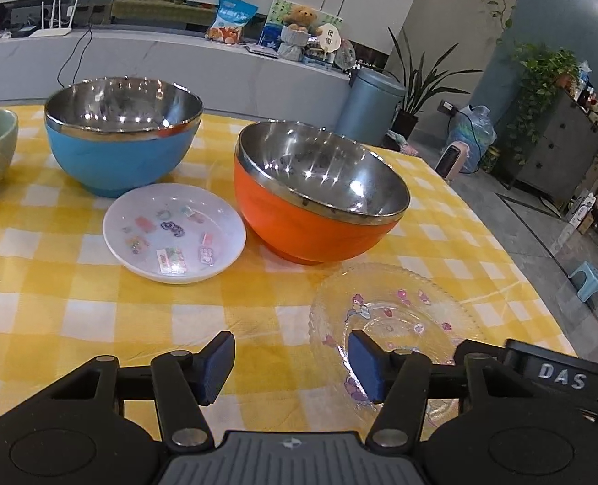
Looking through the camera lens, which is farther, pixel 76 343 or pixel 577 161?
pixel 577 161

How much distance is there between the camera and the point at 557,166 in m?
2.20

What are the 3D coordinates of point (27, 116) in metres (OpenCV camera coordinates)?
(-0.304, -0.148, 0.276)

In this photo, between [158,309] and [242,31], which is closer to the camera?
[158,309]

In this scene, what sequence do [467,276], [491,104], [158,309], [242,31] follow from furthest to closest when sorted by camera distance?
[491,104]
[242,31]
[467,276]
[158,309]

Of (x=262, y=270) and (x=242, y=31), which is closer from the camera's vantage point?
(x=262, y=270)

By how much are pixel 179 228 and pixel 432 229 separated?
0.26m

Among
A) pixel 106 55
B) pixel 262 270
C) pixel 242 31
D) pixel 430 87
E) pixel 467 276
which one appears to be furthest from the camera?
pixel 430 87

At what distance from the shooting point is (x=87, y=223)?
0.20 m

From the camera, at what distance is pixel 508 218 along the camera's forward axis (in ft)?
5.66

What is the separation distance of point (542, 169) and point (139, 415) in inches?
116.34

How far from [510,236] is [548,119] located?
3.777 ft

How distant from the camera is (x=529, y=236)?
1659mm

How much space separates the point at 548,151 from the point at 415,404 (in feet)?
9.34

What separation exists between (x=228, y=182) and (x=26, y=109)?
0.28 m

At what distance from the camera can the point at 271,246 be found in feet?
0.72

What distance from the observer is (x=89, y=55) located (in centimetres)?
104.8

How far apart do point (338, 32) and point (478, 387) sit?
1.79 meters

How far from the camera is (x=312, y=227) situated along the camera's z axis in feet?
0.62

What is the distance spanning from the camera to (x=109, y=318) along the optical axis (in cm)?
15.7

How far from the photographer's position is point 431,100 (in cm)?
193.8

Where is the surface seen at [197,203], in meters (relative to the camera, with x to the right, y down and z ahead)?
(-0.073, -0.028, 0.238)

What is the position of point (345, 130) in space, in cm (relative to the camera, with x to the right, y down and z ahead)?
(21.4, -51.3, 150.5)
